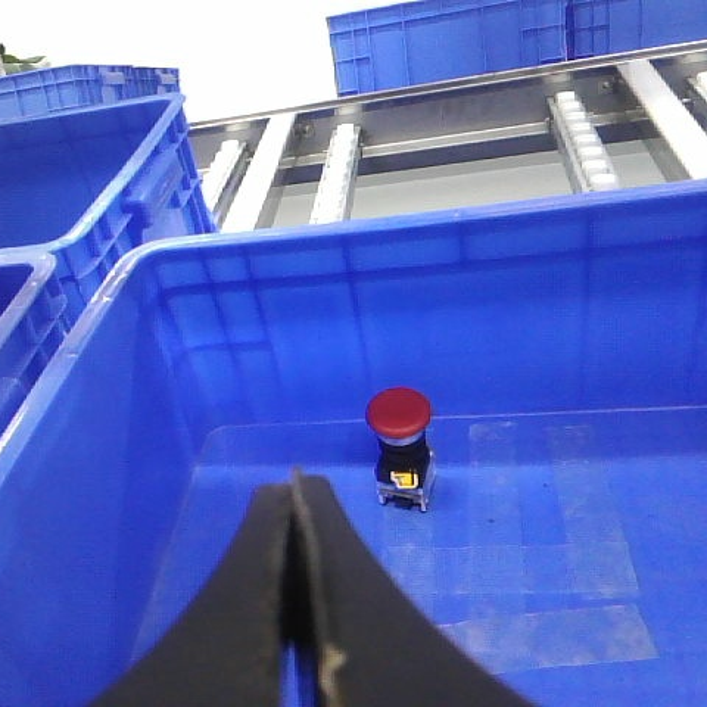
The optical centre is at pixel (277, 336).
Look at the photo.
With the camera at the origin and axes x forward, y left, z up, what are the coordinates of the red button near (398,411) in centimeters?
(42.9, -7.1, -4.4)
